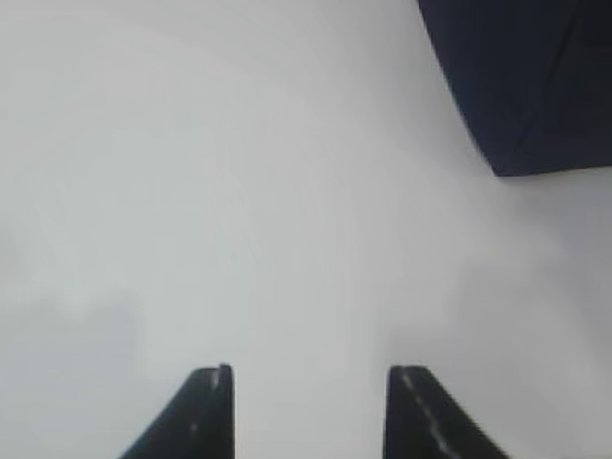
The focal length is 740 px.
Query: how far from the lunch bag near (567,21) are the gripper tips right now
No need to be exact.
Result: 26 cm
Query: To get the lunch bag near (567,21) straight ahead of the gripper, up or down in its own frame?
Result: up
